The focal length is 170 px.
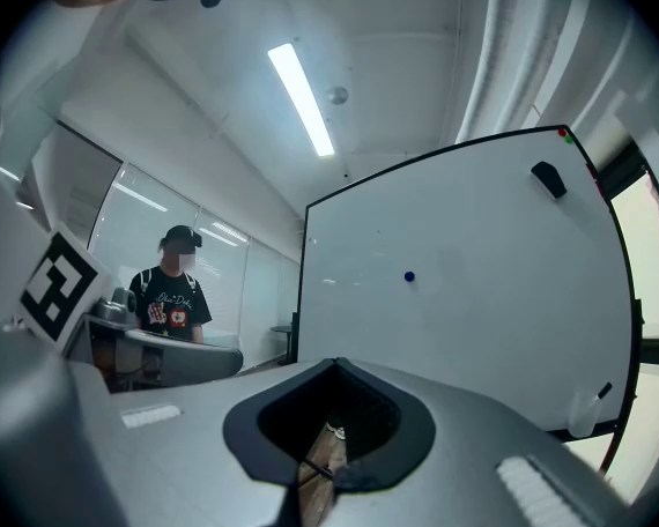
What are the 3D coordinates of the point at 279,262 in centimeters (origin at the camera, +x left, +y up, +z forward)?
(104.3, 1.7, 355.8)

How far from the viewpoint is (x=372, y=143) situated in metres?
1.98

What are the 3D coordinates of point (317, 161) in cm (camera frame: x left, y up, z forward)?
(18.8, 154.0, 243.8)

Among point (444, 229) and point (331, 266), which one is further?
point (331, 266)

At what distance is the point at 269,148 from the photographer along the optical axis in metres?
2.25

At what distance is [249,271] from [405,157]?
2.94m

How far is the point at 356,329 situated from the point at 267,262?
2.97 meters

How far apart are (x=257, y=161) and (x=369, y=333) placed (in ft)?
9.90

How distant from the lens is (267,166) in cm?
262.2

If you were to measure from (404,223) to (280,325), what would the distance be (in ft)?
11.54

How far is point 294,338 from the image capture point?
784 millimetres

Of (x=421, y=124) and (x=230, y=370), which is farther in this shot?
(x=421, y=124)

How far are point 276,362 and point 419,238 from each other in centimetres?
366.8

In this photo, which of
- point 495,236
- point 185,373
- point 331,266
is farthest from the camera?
point 331,266

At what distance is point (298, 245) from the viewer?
421.2 centimetres

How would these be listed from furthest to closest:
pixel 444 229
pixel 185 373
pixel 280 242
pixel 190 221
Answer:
pixel 280 242
pixel 190 221
pixel 444 229
pixel 185 373

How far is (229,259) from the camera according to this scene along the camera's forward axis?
246.3 centimetres

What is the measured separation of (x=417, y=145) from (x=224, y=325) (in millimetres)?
3616

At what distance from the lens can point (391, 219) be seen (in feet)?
1.94

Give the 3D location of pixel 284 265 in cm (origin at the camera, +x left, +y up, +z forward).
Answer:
(96.4, -3.3, 372.7)

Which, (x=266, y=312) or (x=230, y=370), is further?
(x=266, y=312)

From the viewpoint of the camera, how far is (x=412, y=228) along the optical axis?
1.754 feet

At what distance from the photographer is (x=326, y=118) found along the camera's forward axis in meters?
1.73
